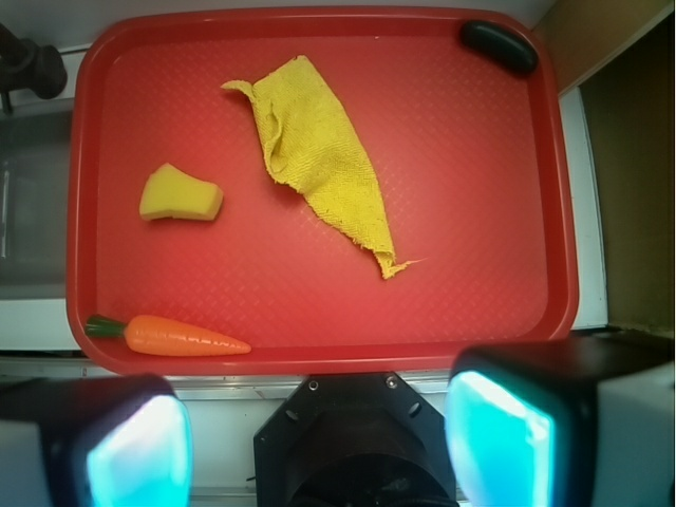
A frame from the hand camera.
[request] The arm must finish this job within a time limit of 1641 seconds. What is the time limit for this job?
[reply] The time limit is 1641 seconds.
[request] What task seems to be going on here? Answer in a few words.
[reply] Picking up objects with a gripper
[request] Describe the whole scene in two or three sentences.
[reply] A red tray seen from above holds a crumpled yellow cloth, a small yellow block that looks like sponge, an orange carrot with a green top, and a dark rounded object in the upper right corner. Two dark gripper fingers with glowing cyan surfaces reach in from the bottom of the view. A grey basin is partly visible on the left and a brown surface on the right.
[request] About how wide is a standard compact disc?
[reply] A standard compact disc is about 12 centimetres across.
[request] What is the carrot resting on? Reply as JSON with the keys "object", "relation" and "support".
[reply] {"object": "carrot", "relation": "on", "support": "red tray"}
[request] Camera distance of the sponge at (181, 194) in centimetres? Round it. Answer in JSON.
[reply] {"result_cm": 28}
